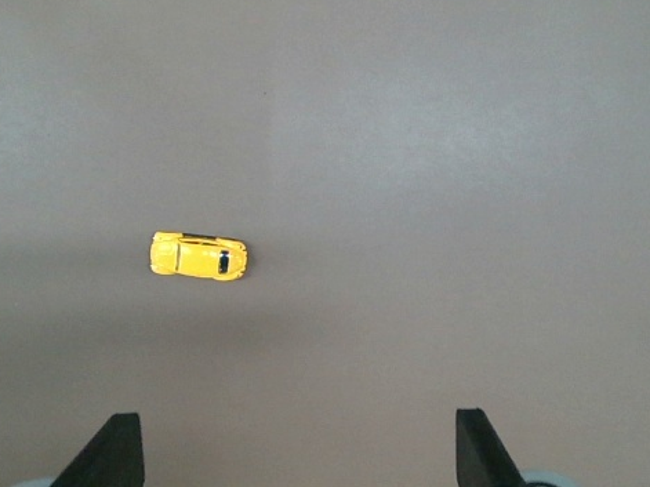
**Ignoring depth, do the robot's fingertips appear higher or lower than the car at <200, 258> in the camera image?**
Lower.

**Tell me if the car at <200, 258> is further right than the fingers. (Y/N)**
N.

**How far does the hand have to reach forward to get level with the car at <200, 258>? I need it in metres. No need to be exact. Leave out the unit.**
0.41

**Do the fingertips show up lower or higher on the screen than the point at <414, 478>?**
Higher.

